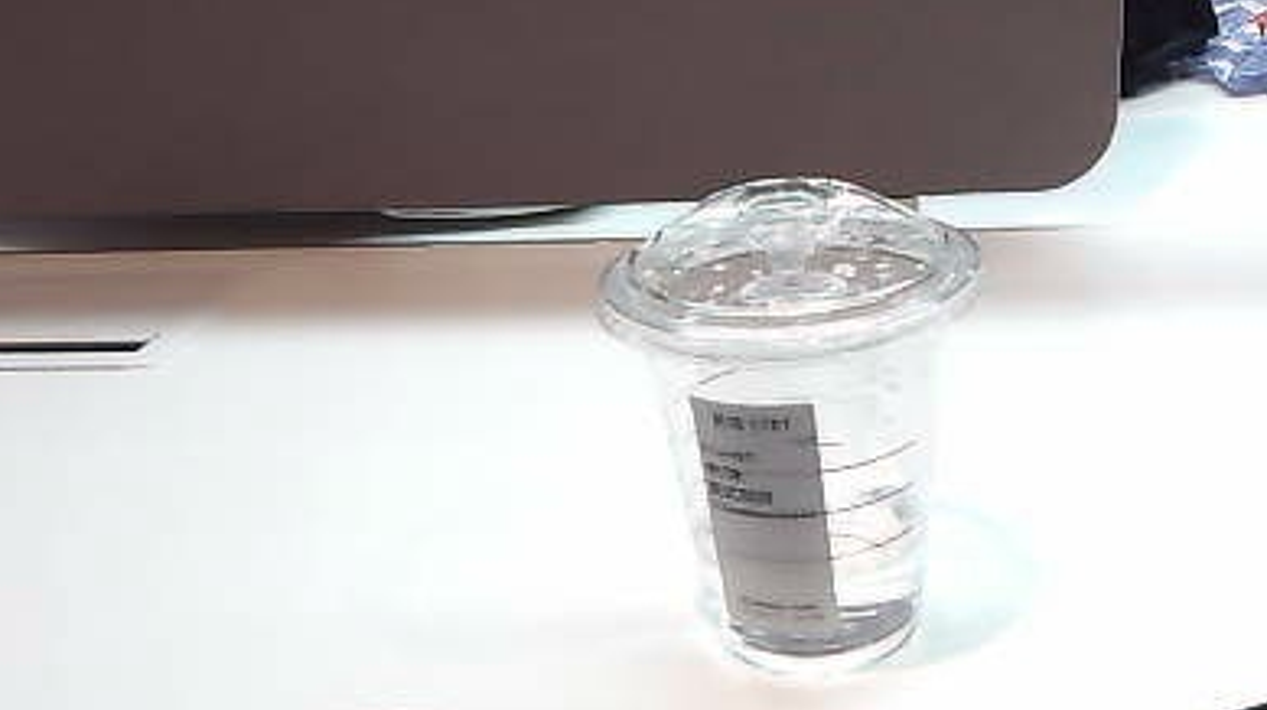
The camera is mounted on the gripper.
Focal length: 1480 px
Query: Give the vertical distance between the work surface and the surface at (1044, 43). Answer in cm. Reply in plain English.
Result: Its height is 9.1 cm.
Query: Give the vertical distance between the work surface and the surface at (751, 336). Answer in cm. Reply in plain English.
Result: Its height is 10.4 cm.
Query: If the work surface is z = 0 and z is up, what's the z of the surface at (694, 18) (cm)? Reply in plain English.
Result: Its height is 10.8 cm.
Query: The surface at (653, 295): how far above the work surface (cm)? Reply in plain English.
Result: Its height is 10.7 cm.
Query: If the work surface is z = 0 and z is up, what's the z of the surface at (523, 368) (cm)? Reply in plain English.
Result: Its height is 0.0 cm.
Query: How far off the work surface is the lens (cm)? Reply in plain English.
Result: It's 23.0 cm up.
